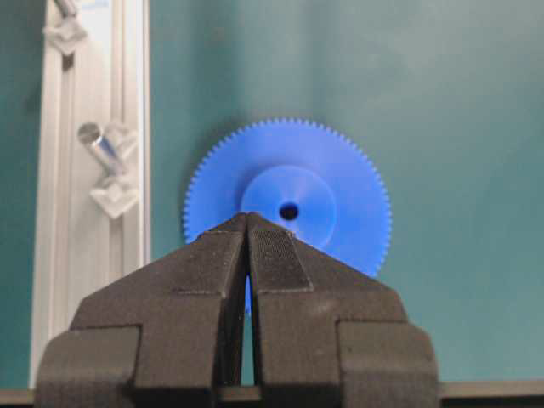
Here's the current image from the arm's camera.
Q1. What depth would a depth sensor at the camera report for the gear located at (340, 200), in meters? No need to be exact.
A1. 0.33 meters

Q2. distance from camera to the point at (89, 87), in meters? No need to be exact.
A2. 0.34 meters

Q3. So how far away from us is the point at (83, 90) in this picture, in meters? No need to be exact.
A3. 0.34 meters

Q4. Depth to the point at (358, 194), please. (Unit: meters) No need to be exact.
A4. 0.33 meters

